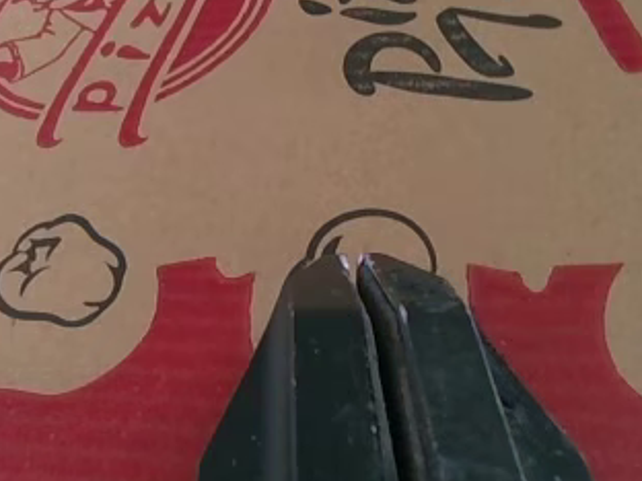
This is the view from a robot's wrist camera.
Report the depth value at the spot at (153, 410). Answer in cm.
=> About 10.5 cm
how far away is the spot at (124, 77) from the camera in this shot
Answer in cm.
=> About 14.8 cm
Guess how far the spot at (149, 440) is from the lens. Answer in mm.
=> About 103 mm
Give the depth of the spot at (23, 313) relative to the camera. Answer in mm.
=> About 118 mm
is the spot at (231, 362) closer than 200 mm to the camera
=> Yes
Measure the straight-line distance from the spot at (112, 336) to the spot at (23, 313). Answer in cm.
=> About 1.6 cm
